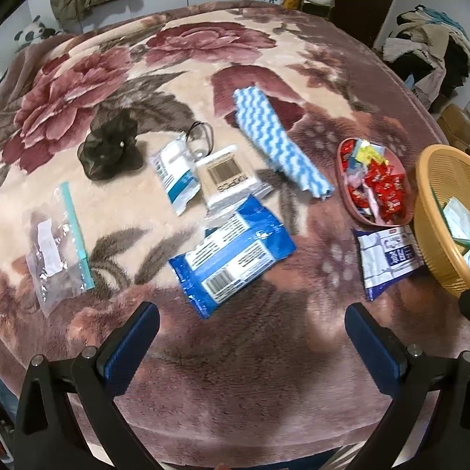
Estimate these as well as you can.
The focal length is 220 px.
**Question:** In pixel coordinates where y counts downward from the top row, which of the black scrunchie or the white-blue packet at x=389, y=256 has the smaller y value?
**Answer:** the black scrunchie

**Question:** In a top-to-bottom list of what's in the photo, would the black scrunchie be placed after the blue wipes pack?
**Answer:** no

**Question:** If the white-blue packet at x=389, y=256 is tapped gently on its right side as the camera sees it, so it shifts a bit, are the black scrunchie and the white-blue packet at x=389, y=256 further apart or closer together afterwards?
**Answer:** closer together

**Question:** If a gripper meant to grasp the leftmost of the blue wipes pack or the black scrunchie in the image slipped onto the other one, which did it end up grasping?
**Answer:** the blue wipes pack

**Question:** Which of the white-blue packet at x=389, y=256 or the small white sachet at x=175, y=177 does not have the other one to its right, from the camera's view?
**Answer:** the white-blue packet

**Question:** Taking the top-left corner as the origin, which would have the maximum y pixel coordinate, the blue wipes pack or the small white sachet at x=175, y=177?
**Answer:** the blue wipes pack

